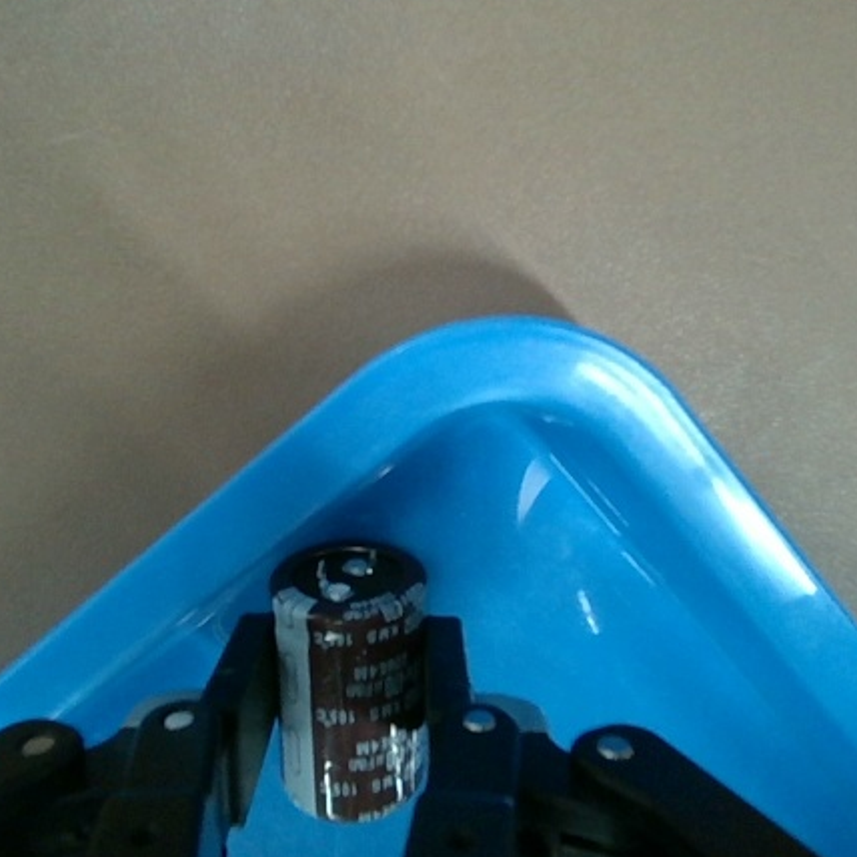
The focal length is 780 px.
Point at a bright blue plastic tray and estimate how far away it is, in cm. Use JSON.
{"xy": [693, 487], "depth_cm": 12.7}
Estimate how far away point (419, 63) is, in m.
0.137
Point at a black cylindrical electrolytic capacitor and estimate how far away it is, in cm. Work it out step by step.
Position in the image: (347, 707)
Endpoints: (347, 544), (358, 822)
Span in the image = sqrt((358 - 347)^2 + (822 - 544)^2) = 278 px
True span: about 5.1 cm
Depth = focal length * true span / span in the image = 780 * 5.1 / 278 = 14.3 cm
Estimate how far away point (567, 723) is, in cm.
17.4
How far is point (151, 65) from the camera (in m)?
0.137
